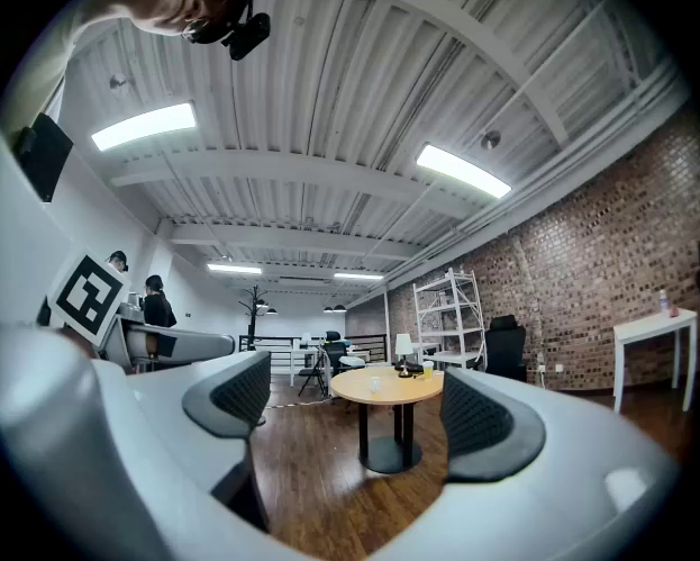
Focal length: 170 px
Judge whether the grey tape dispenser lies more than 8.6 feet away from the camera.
No grey tape dispenser in view, so I can't say.
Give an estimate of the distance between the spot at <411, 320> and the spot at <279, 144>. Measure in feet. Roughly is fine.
15 feet
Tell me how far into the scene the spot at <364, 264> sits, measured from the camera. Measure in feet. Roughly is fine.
16 feet
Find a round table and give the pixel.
<388, 386>
